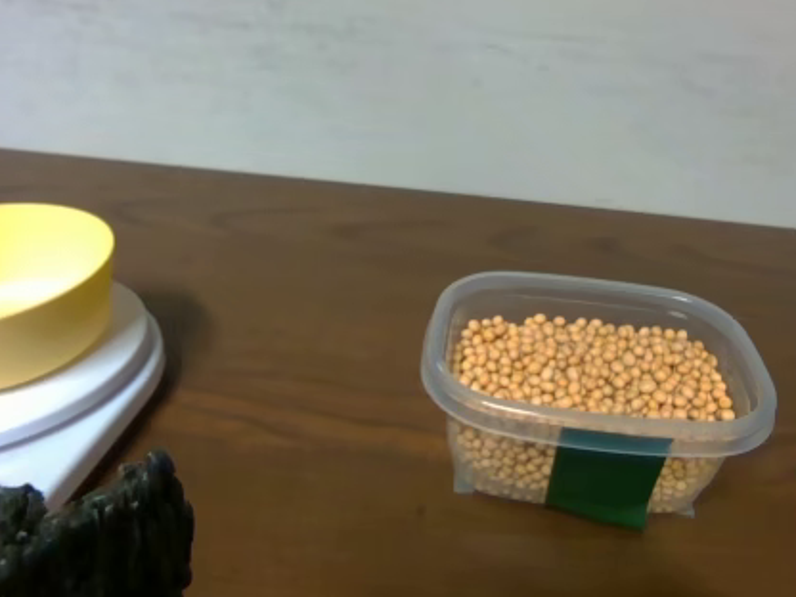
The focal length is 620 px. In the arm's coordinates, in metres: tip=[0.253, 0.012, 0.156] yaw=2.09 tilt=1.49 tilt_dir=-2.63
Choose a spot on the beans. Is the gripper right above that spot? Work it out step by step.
Beans: pixel (594, 366)
Going straight down, the gripper lands: below the image
Gap right in the image ~ 0.062 m
Gap up in the image ~ 0.187 m
Image right, in the arm's axes = (cos(yaw), sin(yaw)) = (cos(2.09), sin(2.09)) = (-0.496, 0.868)
Image up, in the arm's axes = (-sin(yaw), cos(yaw)) = (-0.868, -0.496)
Move = gap right * image right + gap up * image up = 0.062 * (-0.496, 0.868) + 0.187 * (-0.868, -0.496) = (-0.193, -0.039) m
Target = tip + move = (0.253, 0.012) + (-0.193, -0.039) = (0.060, -0.027) m
Length of the move = sqrt((-0.193)**2 + (-0.039)**2) = 0.197 m
Lined up (within 0.02 m)? 0.197 >= 0.02, so no
